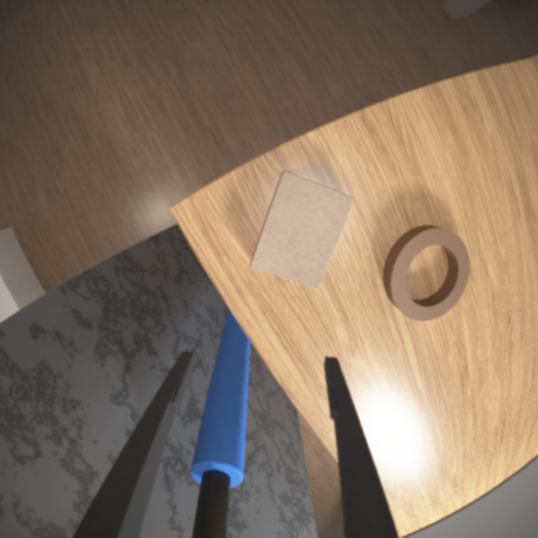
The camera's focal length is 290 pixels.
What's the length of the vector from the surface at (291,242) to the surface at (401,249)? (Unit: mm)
122mm.
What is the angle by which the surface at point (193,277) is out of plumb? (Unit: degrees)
0°.
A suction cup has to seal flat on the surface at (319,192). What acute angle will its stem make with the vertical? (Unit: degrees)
0°.
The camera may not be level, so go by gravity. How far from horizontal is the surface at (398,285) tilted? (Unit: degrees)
0°.
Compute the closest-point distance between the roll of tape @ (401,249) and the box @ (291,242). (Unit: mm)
72mm.
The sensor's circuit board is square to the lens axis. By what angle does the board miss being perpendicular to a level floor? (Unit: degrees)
74°.
